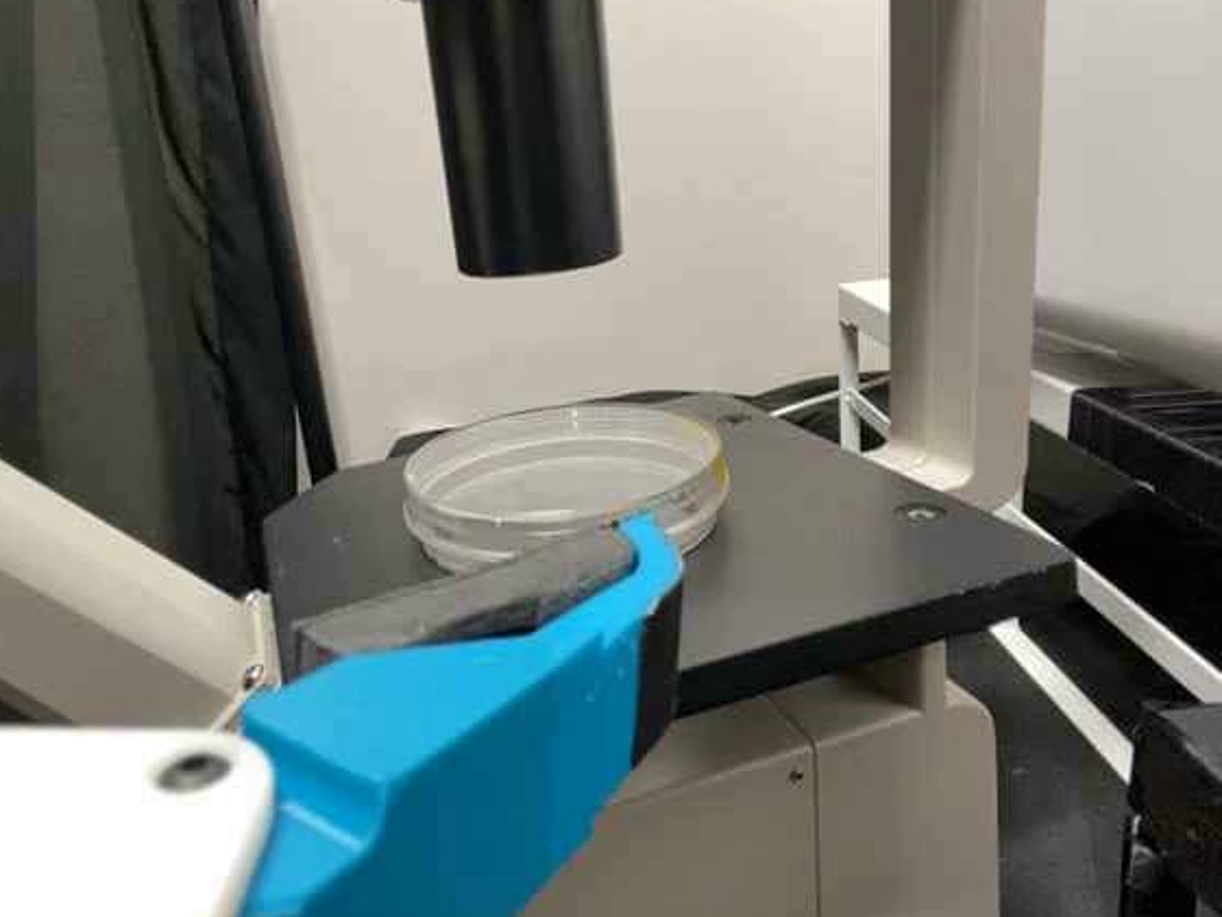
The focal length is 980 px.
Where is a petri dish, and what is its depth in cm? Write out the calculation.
Position in the image: (504, 486)
Edges: (407, 498), (726, 470)
Size in the image = sqrt((726 - 407)^2 + (498 - 470)^2) = 320 px
Actual size: about 8.5 cm
Depth = focal length * actual size / size in the image = 980 * 8.5 / 320 = 26.0 cm
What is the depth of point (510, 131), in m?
0.23
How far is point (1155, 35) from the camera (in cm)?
35.7
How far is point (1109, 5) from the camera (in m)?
0.38
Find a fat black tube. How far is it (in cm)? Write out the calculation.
Position in the image: (517, 53)
Edges: (438, 125), (609, 110)
Size in the image = sqrt((609 - 438)^2 + (125 - 110)^2) = 172 px
Actual size: about 4.2 cm
Depth = focal length * actual size / size in the image = 980 * 4.2 / 172 = 23.9 cm
